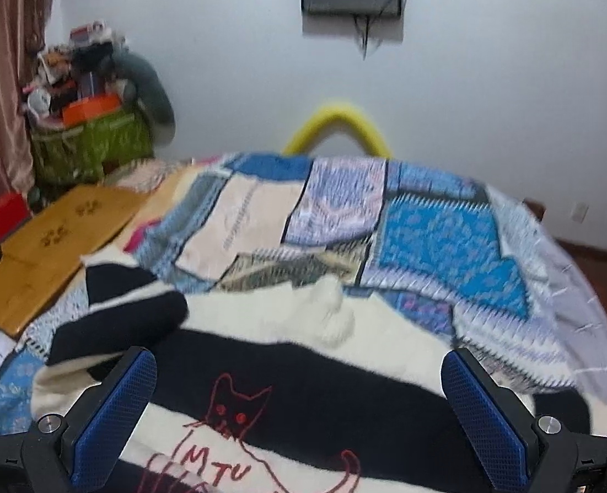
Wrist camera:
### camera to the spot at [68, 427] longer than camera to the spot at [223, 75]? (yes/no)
No.

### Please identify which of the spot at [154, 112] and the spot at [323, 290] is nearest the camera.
The spot at [323, 290].

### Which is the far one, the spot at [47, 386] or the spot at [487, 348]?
The spot at [487, 348].

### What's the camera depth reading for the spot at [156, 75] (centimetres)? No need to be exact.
143 cm.

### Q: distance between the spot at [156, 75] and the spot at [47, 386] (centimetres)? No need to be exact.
161 cm.

